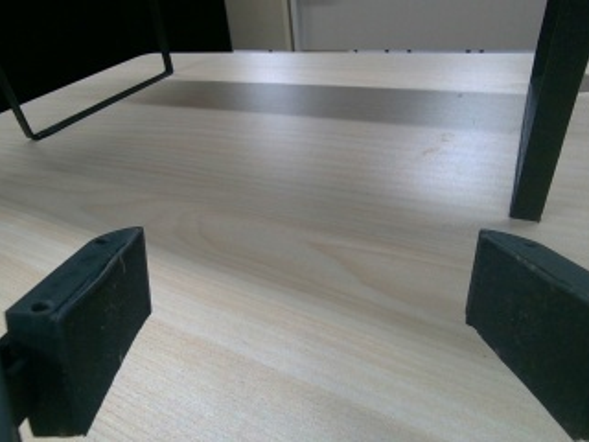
(1) Which one is farther, camera-wise: the point at [11, 262] or the point at [448, 21]?
Solution: That's the point at [448, 21].
(2) What's the depth of the point at [249, 275] in this frame, in cm?
Solution: About 15.4 centimetres from the camera.
(3) Tell me the distance from the viewpoint to the point at [168, 256]. In cm, please.
Solution: That's 16.5 centimetres.
(4) I want to know how far the point at [345, 413] is from the camera. In cm, please.
Solution: Maybe 10.6 centimetres.
(5) What's the depth to the point at [194, 85], in cm?
Solution: Roughly 35.1 centimetres from the viewpoint.
